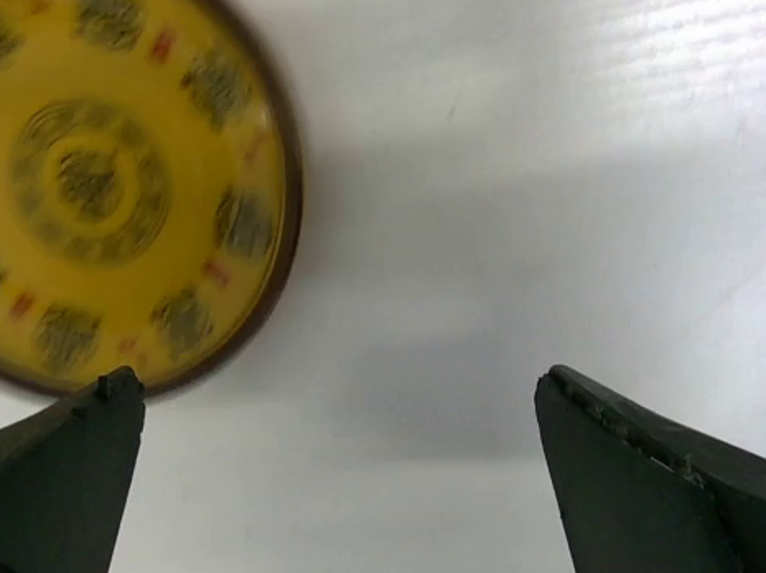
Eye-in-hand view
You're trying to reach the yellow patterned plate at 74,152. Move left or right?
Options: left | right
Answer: left
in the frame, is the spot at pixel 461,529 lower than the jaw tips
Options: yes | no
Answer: yes
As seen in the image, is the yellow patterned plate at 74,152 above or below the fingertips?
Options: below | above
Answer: above
